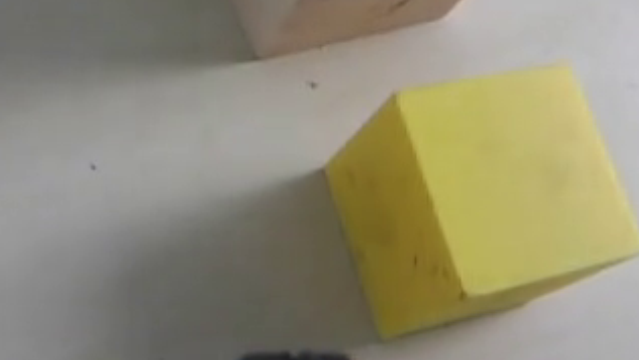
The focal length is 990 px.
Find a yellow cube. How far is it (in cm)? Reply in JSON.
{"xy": [480, 197], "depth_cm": 26.8}
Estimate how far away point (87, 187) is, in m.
0.30
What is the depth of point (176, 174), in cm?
31.1
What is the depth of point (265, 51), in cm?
32.9
